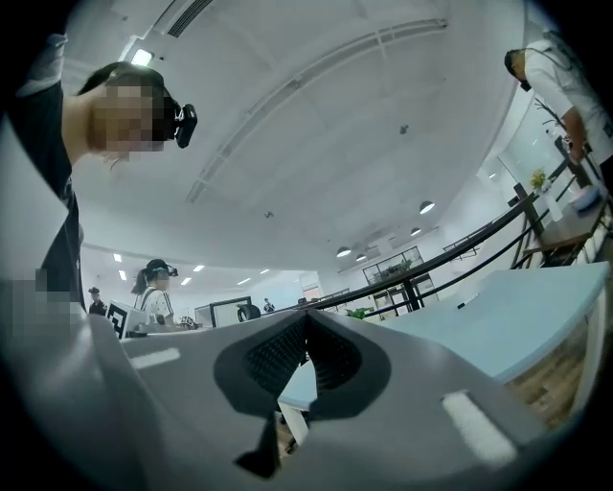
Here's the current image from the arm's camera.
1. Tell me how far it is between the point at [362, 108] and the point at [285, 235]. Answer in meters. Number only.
3.77
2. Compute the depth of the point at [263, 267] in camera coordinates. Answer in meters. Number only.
3.66
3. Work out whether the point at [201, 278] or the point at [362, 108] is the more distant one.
point at [201, 278]
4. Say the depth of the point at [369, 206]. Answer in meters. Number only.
4.86
